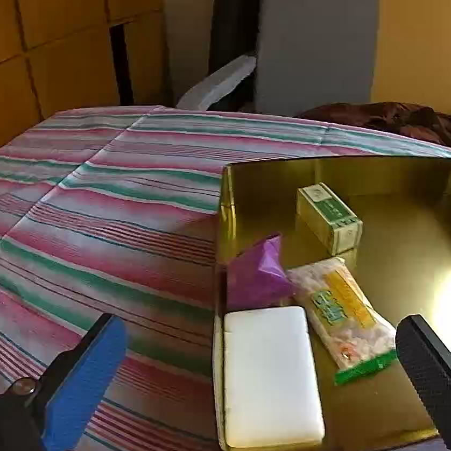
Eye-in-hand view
Drawing a vertical divider line midway between the purple pouch and the yellow-green snack packet at x=343, y=317, which side of it is the yellow-green snack packet at x=343, y=317 on, right or left? Answer: Right.
Sliding the yellow-green snack packet at x=343, y=317 straight sideways out of the frame, which way is the shorter trip, left or right? Answer: Right.
